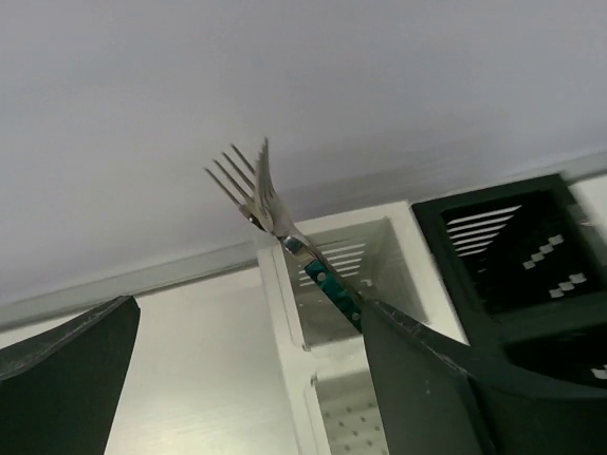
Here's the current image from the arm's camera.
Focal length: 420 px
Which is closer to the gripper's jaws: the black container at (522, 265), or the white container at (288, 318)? The white container
